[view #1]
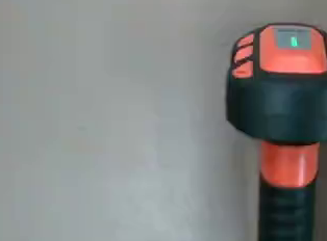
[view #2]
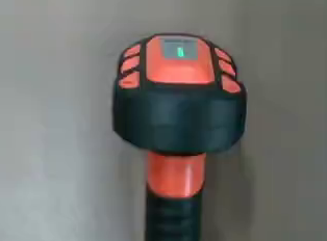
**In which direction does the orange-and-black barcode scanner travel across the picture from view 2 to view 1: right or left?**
right

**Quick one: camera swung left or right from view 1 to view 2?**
right

